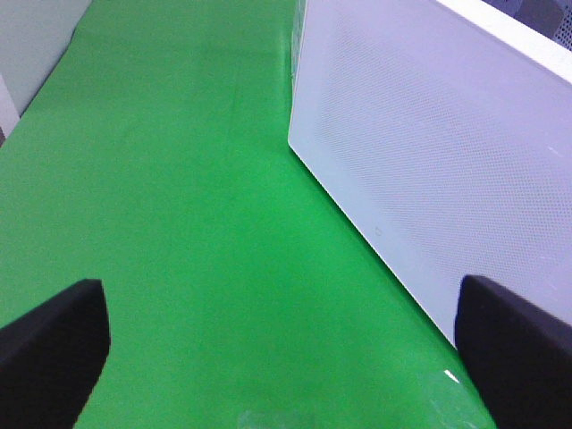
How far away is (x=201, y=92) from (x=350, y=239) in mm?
312

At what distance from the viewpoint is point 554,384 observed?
0.271 feet

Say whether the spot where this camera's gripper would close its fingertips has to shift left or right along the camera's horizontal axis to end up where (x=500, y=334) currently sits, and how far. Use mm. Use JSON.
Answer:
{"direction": "right", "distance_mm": 49}

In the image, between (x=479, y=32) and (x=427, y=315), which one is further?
(x=427, y=315)

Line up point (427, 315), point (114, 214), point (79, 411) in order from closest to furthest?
point (79, 411), point (427, 315), point (114, 214)

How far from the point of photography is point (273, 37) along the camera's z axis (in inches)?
29.33

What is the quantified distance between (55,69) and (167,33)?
184 mm

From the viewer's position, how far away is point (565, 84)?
0.237 metres

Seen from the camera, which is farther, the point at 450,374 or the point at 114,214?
the point at 114,214

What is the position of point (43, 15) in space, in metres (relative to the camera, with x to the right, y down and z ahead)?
(-0.336, -0.250, 0.620)

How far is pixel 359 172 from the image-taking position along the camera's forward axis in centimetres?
42.9

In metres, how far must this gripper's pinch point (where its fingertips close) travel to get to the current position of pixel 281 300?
0.293

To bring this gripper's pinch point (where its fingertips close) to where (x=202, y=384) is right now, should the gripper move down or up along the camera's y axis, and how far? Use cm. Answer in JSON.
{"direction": "down", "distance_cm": 11.8}

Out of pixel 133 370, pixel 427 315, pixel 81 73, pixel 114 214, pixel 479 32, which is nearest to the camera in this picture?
pixel 479 32

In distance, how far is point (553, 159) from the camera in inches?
10.08

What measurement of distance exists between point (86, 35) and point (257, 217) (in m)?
0.462

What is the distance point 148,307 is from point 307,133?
9.78 inches

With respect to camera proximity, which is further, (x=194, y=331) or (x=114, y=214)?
(x=114, y=214)

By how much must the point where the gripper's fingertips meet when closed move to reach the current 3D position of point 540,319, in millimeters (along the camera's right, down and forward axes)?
(54, -5, -27)

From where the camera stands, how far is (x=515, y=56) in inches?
10.14

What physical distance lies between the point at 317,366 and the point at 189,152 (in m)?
0.294

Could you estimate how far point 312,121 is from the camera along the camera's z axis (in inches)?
19.04

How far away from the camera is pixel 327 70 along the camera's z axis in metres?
0.428

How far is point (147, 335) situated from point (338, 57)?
0.298 meters

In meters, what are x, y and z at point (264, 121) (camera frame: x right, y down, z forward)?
(-0.027, -0.097, 0.587)

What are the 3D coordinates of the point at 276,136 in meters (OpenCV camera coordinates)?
(-0.010, -0.076, 0.568)

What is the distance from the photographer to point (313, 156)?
50.2 cm
